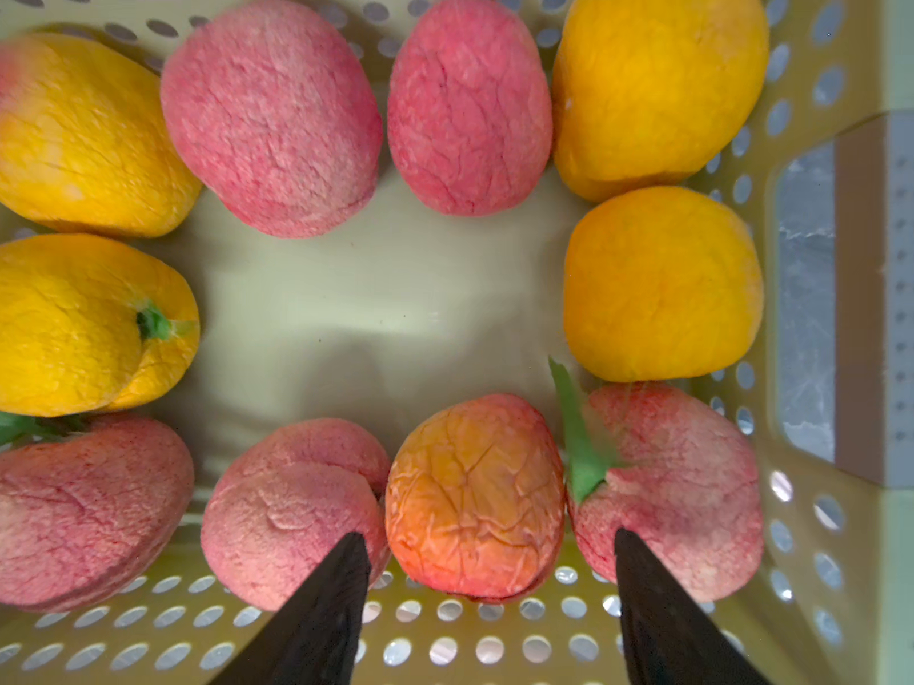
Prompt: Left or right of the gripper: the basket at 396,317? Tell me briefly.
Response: The basket? left.

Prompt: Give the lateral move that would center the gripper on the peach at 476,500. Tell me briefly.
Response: Looks like 0.005 m left.

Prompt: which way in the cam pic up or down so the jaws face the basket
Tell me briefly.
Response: Direction: up.

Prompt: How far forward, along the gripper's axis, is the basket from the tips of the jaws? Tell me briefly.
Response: 0.091 m more.

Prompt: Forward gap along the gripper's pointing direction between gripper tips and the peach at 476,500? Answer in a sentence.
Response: It's 0.021 m.

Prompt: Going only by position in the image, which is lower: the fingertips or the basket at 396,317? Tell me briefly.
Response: The fingertips are lower in the image.

